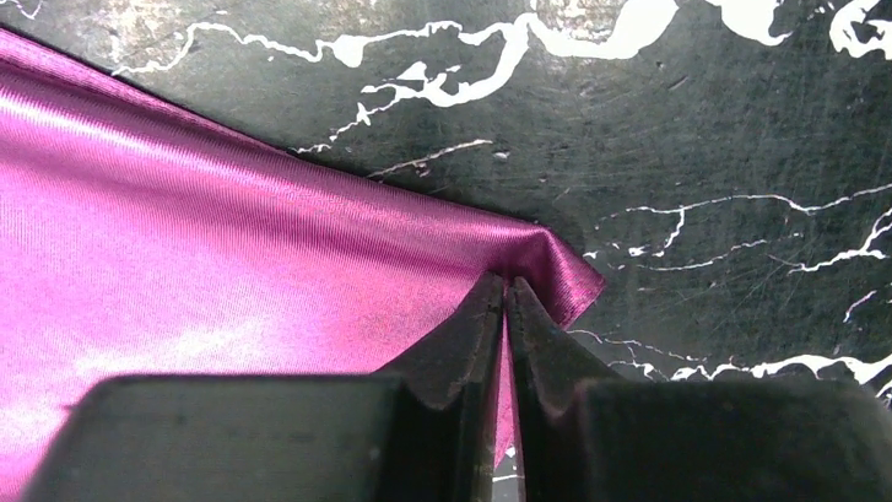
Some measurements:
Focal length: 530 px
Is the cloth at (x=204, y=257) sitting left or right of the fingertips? left
